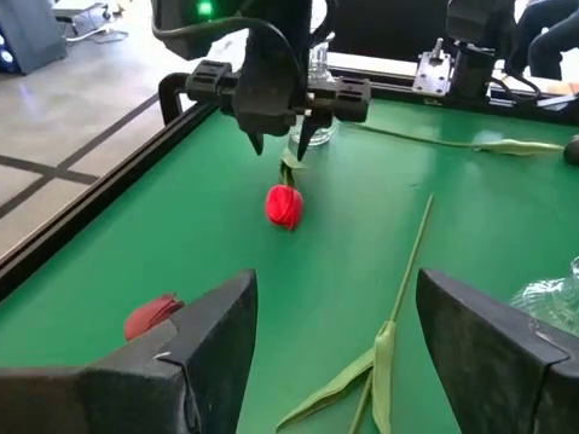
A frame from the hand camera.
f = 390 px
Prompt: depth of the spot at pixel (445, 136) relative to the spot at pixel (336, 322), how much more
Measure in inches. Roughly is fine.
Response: ~9 in

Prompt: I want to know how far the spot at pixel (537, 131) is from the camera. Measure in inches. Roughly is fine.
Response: ~21 in

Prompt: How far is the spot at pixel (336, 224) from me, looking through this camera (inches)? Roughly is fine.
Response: ~16 in

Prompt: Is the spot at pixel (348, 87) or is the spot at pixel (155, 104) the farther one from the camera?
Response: the spot at pixel (155, 104)

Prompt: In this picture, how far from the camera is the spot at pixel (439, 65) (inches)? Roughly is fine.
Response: ~27 in

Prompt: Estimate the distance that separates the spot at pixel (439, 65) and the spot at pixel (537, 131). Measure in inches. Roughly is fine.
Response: ~9 in

